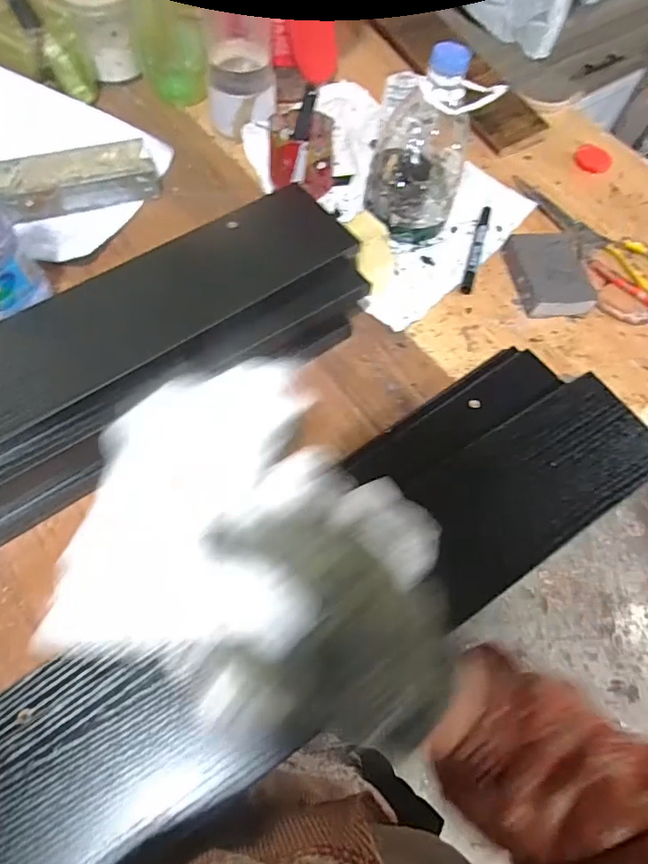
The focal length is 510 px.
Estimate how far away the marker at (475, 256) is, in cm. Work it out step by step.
Edge pixels: (487, 206), (464, 294)
True span across the view ≈ 10.3 cm
Apparent span = √((487 − 464)² + (294 − 206)²) = 91 px
Depth = focal length × true span ÷ apparent span = 510 × 10.3 ÷ 91 = 57.7 cm
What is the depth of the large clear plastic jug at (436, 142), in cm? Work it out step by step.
Edge pixels: (471, 51), (388, 230)
True span across the view ≈ 20.1 cm
Apparent span = √((471 − 388)² + (230 − 51)²) = 197 px
Depth = focal length × true span ÷ apparent span = 510 × 20.1 ÷ 197 = 52.0 cm
